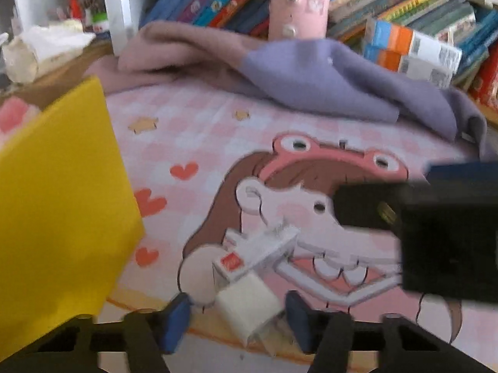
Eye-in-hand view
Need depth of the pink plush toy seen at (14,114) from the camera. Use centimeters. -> Depth: 10.2 cm.
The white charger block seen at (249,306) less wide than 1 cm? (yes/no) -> no
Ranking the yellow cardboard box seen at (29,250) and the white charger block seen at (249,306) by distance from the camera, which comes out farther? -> I'd go with the white charger block.
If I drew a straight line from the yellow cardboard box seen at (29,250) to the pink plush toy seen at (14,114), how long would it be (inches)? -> I get 2.8 in.
